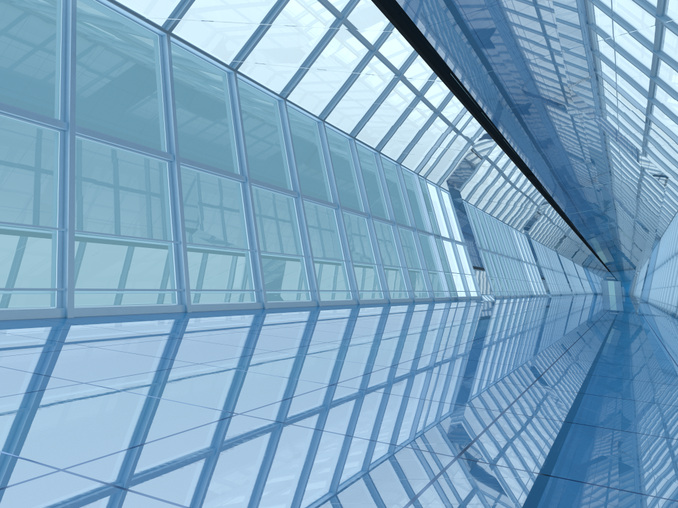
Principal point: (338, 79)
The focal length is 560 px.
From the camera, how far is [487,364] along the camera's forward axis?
15.2 feet

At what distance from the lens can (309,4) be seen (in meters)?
6.87

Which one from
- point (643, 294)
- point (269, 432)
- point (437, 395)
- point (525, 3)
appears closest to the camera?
point (269, 432)

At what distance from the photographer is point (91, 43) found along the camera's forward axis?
54.5 m

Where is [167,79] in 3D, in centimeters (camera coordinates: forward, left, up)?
(953, 292, 0)

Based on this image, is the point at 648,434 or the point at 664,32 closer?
the point at 648,434

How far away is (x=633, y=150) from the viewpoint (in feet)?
46.9

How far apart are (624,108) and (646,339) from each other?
4.40 meters

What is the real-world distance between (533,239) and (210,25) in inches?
1795

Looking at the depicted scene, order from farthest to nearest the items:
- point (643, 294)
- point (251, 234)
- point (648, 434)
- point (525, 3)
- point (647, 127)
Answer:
point (643, 294)
point (647, 127)
point (251, 234)
point (525, 3)
point (648, 434)

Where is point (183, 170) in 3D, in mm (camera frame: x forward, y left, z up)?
(46299, 12823, -7510)

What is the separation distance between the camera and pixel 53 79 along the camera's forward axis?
5393cm

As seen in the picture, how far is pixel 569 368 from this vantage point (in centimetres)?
470

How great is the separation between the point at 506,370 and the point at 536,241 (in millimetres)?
49860

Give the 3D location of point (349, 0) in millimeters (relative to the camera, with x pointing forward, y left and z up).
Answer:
(6451, -118, 912)

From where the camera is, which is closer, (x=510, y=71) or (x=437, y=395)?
(x=437, y=395)

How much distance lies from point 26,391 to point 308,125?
39.7 meters

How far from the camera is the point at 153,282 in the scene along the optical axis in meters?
43.7

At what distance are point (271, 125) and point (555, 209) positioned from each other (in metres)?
25.4

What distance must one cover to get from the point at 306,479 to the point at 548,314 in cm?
1385

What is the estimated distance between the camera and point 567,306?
68.1 ft

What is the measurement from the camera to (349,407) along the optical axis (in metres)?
2.83
